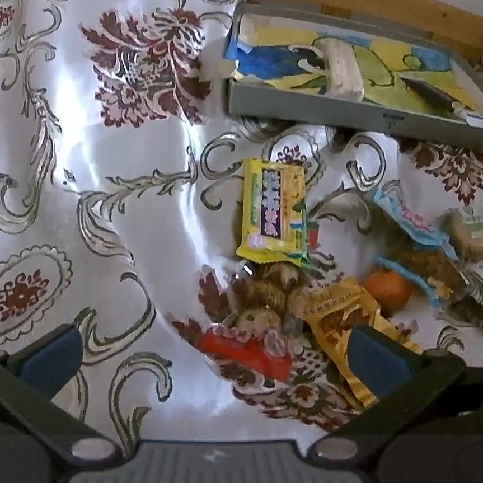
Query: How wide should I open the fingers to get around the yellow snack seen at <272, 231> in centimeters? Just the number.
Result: 5.0
